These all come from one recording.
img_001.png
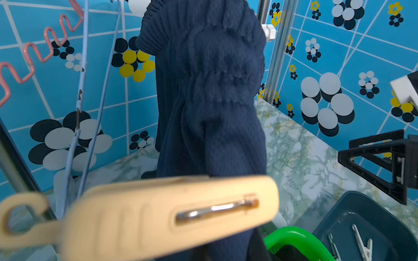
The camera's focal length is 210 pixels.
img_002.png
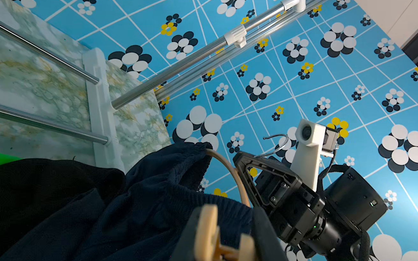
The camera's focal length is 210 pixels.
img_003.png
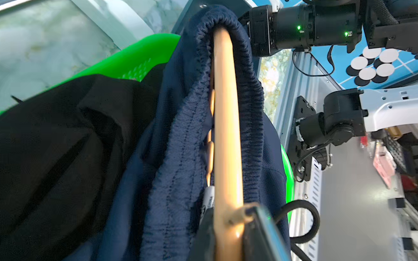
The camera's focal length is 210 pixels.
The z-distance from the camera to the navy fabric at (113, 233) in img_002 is 9.6 inches.
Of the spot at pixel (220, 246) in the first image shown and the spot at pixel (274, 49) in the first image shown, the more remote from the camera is the spot at pixel (274, 49) in the first image shown.
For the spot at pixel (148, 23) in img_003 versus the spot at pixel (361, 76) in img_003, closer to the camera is the spot at pixel (148, 23) in img_003.
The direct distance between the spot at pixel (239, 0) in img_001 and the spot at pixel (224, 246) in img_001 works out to 3.1 inches.
